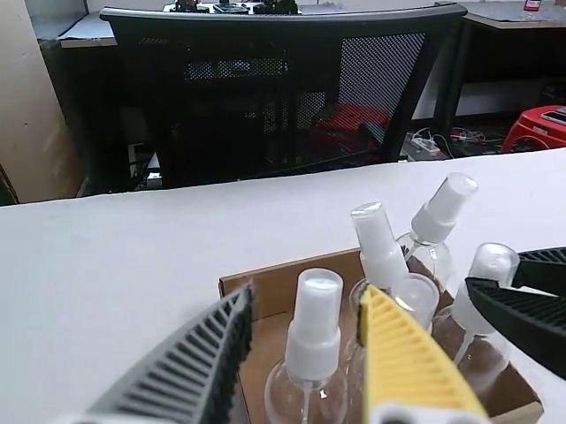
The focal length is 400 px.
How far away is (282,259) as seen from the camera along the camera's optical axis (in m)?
0.365

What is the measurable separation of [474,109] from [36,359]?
7.617 ft

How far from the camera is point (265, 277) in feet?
1.006

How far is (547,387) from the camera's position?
0.279 meters

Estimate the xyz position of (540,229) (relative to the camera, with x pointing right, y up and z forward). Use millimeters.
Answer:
(261, -19, 399)

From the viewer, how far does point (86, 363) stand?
0.279m

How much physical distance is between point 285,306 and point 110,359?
0.433 ft

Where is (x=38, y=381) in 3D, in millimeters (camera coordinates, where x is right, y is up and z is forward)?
(-160, -115, 269)

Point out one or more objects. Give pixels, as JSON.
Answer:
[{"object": "black mesh chair", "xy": [284, 79]}]

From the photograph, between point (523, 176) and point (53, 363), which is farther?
point (523, 176)

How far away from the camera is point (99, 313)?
31.2 cm

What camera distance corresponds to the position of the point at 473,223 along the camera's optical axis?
1.322ft

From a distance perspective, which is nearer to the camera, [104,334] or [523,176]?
[104,334]

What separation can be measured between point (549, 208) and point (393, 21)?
0.355 m

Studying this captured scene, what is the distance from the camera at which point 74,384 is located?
0.268 meters

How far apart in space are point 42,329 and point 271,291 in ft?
0.565

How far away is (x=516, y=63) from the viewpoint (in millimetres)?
2004

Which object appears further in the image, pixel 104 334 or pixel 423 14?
pixel 423 14
